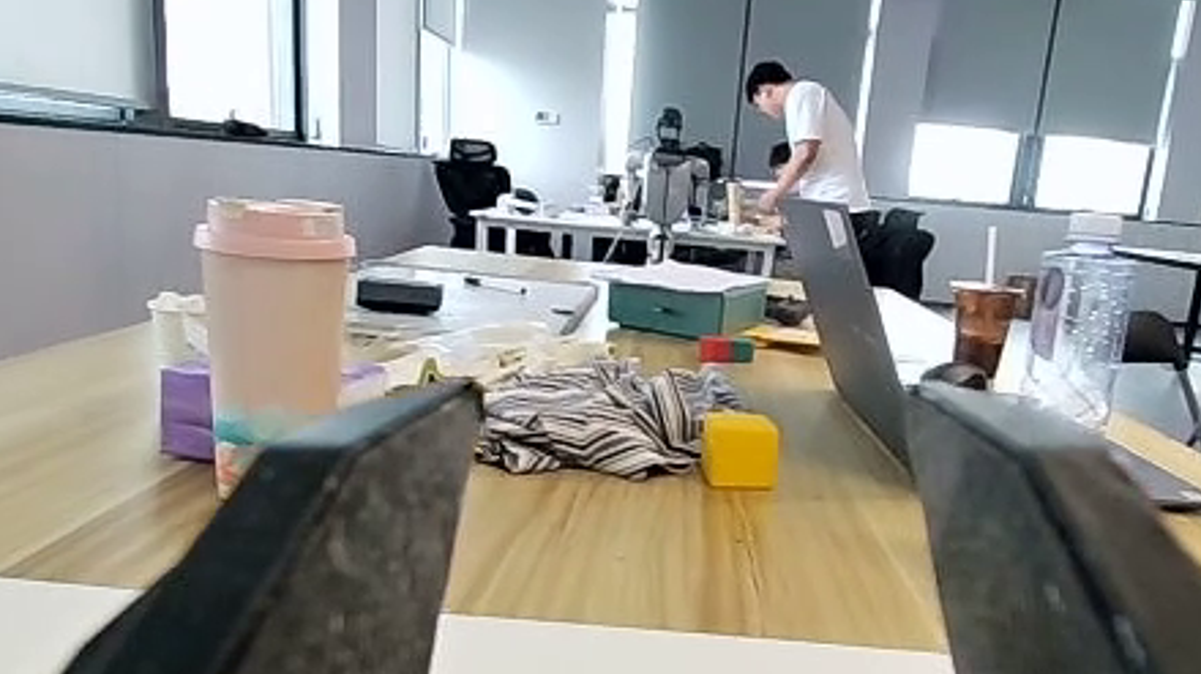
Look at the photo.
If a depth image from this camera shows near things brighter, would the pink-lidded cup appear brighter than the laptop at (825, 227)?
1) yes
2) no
1

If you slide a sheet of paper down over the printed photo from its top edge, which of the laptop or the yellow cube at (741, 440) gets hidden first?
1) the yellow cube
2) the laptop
2

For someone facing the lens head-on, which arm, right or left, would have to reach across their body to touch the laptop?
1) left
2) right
2

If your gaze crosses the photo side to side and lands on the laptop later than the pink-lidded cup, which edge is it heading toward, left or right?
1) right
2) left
1

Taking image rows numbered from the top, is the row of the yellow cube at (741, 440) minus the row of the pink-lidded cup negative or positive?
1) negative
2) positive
2

